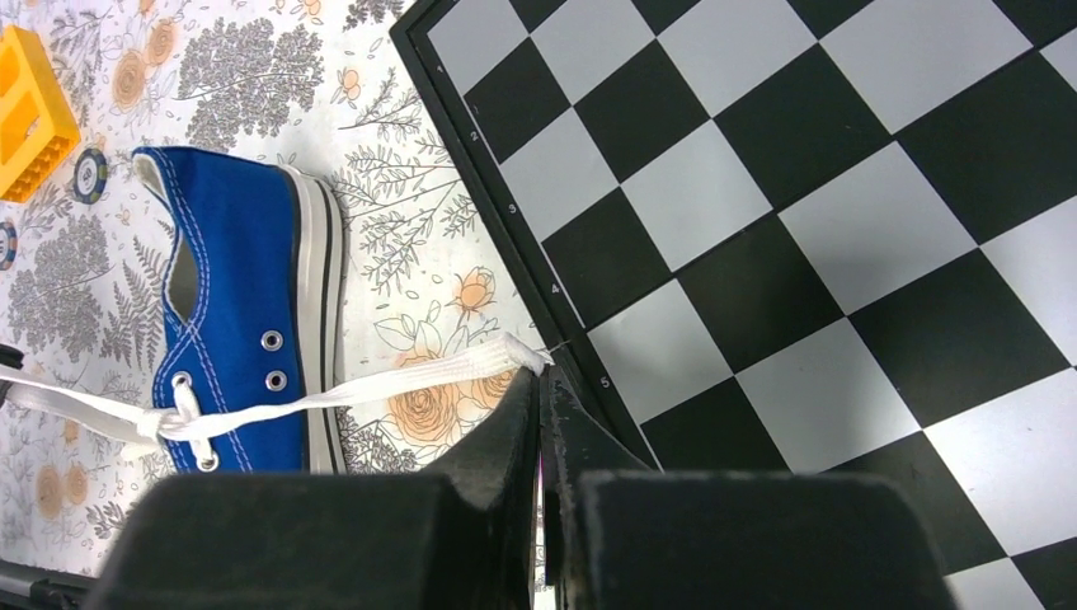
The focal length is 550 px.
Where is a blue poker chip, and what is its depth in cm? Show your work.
Location: (92, 165)
Opposite edges: (88, 204), (93, 148)
Size in pixels = sqrt((93 - 88)^2 + (204 - 148)^2) = 56 px
True size ≈ 3.9 cm
Depth = focal length * true size / size in pixels = 550 * 3.9 / 56 = 38.3 cm
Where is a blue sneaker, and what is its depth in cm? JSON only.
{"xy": [252, 276], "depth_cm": 23.4}
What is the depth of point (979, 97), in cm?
14.2
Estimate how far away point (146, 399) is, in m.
0.348
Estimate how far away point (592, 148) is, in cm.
19.2
